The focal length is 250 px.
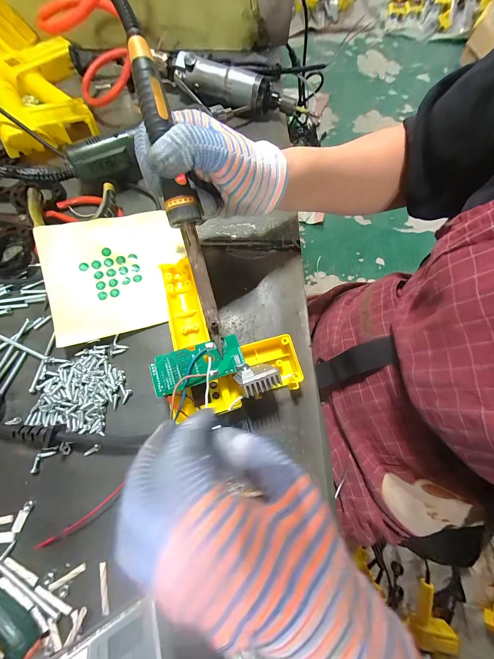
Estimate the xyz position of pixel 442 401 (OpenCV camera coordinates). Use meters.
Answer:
(0.153, 0.056, 0.192)

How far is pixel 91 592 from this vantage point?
183mm

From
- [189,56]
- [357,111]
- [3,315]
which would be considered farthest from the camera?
[357,111]

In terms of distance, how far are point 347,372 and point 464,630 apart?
1117 millimetres

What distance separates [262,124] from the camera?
0.371 metres

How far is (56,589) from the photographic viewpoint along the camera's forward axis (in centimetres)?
18.4

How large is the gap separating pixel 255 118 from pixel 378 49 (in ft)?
8.110

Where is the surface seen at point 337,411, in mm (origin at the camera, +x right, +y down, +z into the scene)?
(121, 109, 327)

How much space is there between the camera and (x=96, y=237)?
26.2cm

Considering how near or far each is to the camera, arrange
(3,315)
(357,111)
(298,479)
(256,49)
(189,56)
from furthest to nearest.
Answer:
(357,111) → (256,49) → (189,56) → (3,315) → (298,479)

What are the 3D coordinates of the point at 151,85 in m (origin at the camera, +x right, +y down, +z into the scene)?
(-0.063, -0.161, 0.161)

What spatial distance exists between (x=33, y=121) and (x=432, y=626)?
145.5cm

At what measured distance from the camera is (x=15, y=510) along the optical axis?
0.200 metres

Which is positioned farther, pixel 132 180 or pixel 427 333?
pixel 132 180

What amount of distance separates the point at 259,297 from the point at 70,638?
0.989 feet

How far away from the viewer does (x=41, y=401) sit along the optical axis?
226 mm

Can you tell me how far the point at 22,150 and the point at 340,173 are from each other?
40.1 cm

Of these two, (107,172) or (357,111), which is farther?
(357,111)

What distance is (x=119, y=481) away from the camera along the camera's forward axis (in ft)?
0.672

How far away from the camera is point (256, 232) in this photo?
0.981 ft

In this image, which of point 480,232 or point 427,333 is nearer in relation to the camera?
point 480,232

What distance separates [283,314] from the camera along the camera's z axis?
26.3 cm

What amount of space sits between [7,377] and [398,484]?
1.423 ft
